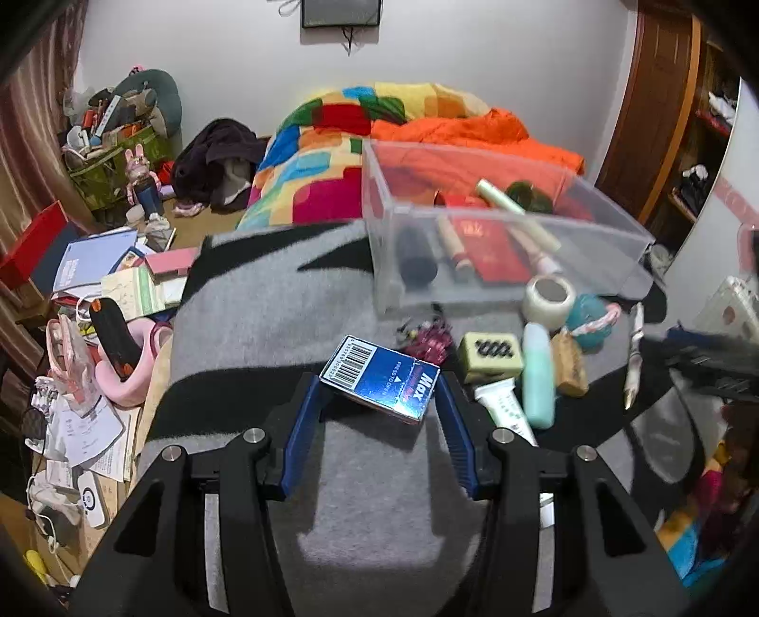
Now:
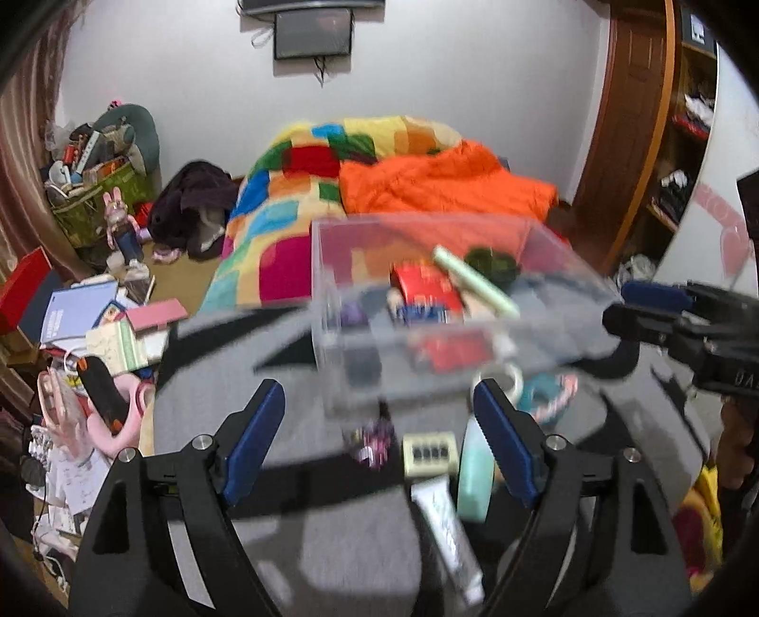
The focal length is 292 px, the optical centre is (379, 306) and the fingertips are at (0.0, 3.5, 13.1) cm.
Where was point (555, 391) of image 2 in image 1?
[601, 312]
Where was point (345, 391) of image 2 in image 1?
[399, 289]
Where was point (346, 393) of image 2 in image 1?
[400, 293]
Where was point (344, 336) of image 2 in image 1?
[413, 210]
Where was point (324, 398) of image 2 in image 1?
[375, 299]
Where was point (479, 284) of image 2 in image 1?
[521, 215]
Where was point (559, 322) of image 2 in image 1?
[596, 256]
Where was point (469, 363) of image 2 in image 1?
[517, 279]
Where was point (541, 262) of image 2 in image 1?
[575, 209]
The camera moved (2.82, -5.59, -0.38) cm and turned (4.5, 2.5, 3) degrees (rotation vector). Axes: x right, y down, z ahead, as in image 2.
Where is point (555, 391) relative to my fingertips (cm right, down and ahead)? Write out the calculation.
Same point in image 1: (601, 312)
Lens distortion: too large to triangulate
Depth by eye ≈ 18.5 cm
Right of the camera ≈ 13.3 cm
Down from the camera ≈ 6.4 cm
Offset = (right, down, depth) - fingertips = (13.3, 6.4, 18.5) - (0.0, 3.5, 13.1) = (13.3, 2.9, 5.4) cm
Would closing now pinch that exact spot? no
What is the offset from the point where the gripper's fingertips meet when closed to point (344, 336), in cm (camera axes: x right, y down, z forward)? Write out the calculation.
Same point in image 1: (413, 210)
Lens distortion: small
Corrected for the turn = (413, 210) rotated by (-4.5, -2.5, -3) degrees = (395, 234)
Shift in y = 234 - 336 = -102 px
Pixels from centre = 234 - 306 = -72 px
Depth = (focal length · move down - pixels from centre · move ahead) / shift = (292 · (-5.59) - (-72) · (-0.38)) / (-102) = (-1632.28 - 27.36) / (-102) = -1659.64 / (-102) = 16.3 cm
Right of the camera = (x - centre x) · depth / focal length = (344 - 379) · 16.3 / 292 = -2.0 cm
Down from the camera = (y - centre y) · depth / focal length = (336 - 306) · 16.3 / 292 = 1.7 cm
Offset = (right, down, depth) - fingertips = (-2.0, 1.7, 16.3) - (0.0, 3.5, 13.1) = (-2.0, -1.8, 3.2) cm
Would closing now pinch that exact spot? no
